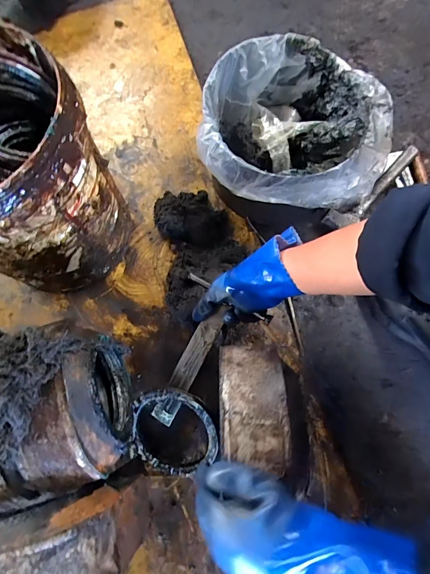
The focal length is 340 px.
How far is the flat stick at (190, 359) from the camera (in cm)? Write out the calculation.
Edge pixels: (222, 306), (161, 422)
Physical span ≈ 21.7 cm
Span in the image = √((222 - 161)² + (422 - 306)²) = 131 px
Distance from the camera = focal length · physical span / span in the image = 340 · 21.7 / 131 = 56.3 cm
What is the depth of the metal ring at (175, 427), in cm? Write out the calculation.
Edge pixels: (174, 388), (174, 476)
Physical span ≈ 14.7 cm
Span in the image = 476 - 388 = 88 px
Distance from the camera = focal length · physical span / span in the image = 340 · 14.7 / 88 = 56.8 cm
